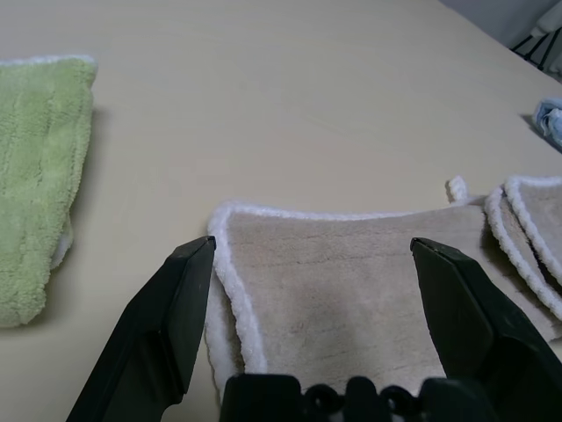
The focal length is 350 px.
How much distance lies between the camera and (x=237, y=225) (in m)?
0.20

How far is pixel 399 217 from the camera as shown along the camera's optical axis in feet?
0.81

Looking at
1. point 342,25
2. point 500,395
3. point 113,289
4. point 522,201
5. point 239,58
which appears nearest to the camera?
point 500,395

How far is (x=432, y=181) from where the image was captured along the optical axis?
31.8 centimetres

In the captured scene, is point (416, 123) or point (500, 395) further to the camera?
point (416, 123)

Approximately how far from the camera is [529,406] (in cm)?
6.7

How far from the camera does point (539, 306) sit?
0.22m

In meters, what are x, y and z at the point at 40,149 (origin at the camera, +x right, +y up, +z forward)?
(-0.120, 0.032, 0.170)

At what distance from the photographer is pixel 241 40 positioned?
41.7 cm

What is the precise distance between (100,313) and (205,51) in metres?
0.30

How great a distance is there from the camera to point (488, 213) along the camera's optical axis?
250mm

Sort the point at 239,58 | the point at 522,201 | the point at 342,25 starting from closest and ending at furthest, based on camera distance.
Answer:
the point at 522,201 → the point at 239,58 → the point at 342,25

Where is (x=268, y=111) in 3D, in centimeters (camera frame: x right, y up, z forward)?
(-1.1, 9.6, 32.2)

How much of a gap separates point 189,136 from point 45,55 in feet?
0.49

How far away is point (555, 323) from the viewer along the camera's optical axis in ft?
0.71

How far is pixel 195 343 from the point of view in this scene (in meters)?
0.09

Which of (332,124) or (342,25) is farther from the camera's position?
(342,25)

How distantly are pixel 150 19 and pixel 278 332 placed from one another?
1.252 ft

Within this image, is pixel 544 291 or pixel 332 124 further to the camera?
pixel 332 124

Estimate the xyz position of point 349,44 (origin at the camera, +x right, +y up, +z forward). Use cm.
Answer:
(10.3, 25.3, 50.8)

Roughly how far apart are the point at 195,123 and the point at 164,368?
0.771 feet

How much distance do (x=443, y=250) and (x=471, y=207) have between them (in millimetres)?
179

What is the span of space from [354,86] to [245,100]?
0.16m
